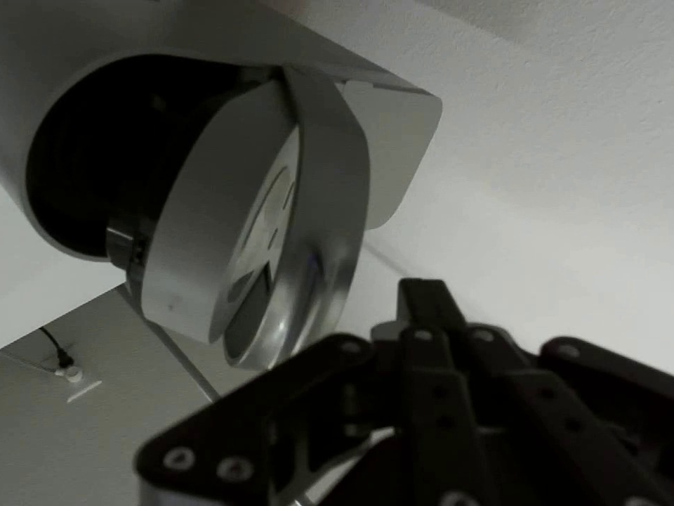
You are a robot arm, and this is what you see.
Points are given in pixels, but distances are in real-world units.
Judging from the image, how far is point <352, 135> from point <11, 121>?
about 13.4 centimetres
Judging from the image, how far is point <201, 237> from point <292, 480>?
about 9.5 centimetres
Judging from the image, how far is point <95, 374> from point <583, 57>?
about 99.2 centimetres
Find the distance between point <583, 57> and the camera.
about 47.9 centimetres
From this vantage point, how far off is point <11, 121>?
about 20.2 centimetres
